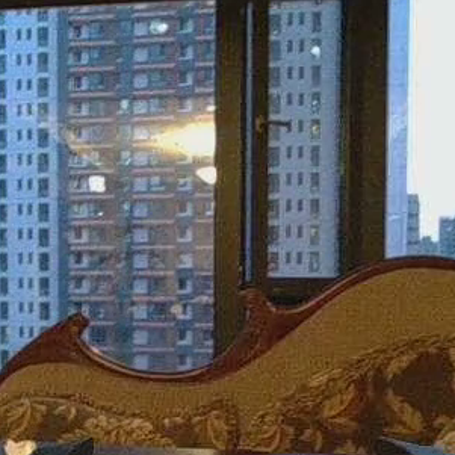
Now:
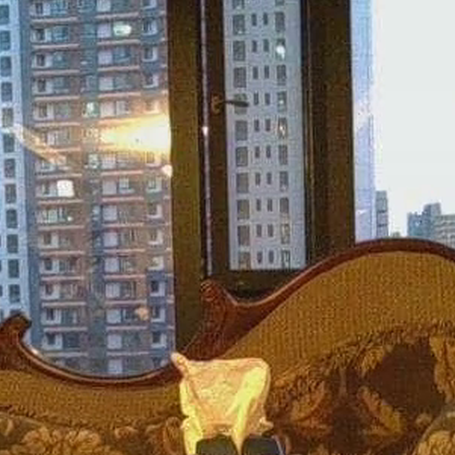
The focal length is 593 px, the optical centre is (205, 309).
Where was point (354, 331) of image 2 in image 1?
[382, 340]
